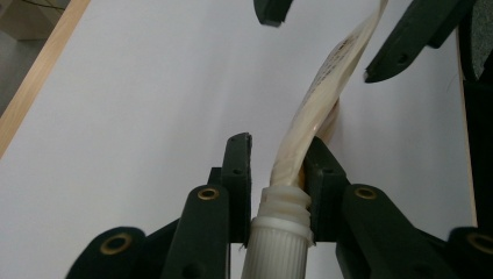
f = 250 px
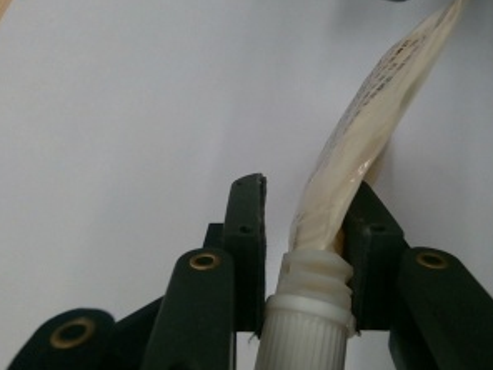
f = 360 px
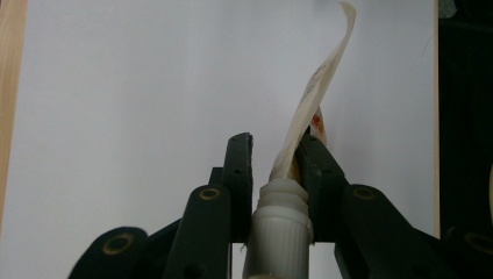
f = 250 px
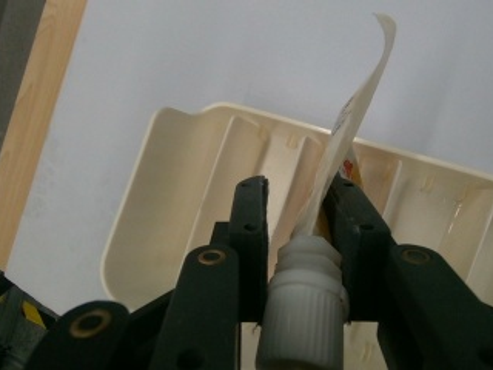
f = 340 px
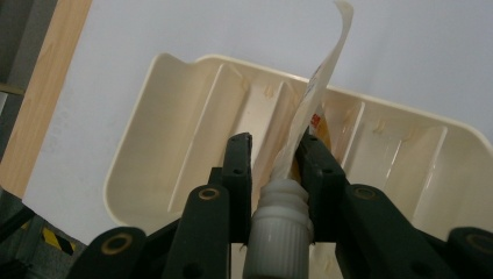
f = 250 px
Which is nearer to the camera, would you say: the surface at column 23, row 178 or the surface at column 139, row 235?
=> The surface at column 139, row 235, I think.
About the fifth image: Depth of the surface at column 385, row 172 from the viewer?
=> It's roughly 0.211 m from the lens.
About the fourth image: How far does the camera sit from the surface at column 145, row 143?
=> Roughly 0.203 m.
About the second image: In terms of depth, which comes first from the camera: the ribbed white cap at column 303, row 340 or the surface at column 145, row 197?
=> The ribbed white cap at column 303, row 340 is the nearer one.
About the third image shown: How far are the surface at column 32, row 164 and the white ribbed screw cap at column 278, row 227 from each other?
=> Estimated: 0.378 m.
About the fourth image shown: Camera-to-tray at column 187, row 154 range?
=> It's about 0.236 m away.
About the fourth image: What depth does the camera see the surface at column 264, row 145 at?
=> It's about 0.264 m away.
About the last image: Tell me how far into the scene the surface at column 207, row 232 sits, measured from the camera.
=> I'd estimate 0.059 m.
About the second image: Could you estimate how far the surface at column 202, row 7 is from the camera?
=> The surface at column 202, row 7 sits about 0.307 m away.
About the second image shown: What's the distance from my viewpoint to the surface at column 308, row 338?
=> I'd say 0.069 m.
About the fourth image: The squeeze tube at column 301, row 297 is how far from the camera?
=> The camera is 0.074 m from the squeeze tube at column 301, row 297.
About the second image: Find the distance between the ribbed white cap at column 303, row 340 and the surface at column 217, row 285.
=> Looks like 0.020 m.
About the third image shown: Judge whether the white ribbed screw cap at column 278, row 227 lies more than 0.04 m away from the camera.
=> yes
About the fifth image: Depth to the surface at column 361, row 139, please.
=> 0.217 m or so.
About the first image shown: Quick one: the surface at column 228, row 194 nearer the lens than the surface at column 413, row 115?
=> yes
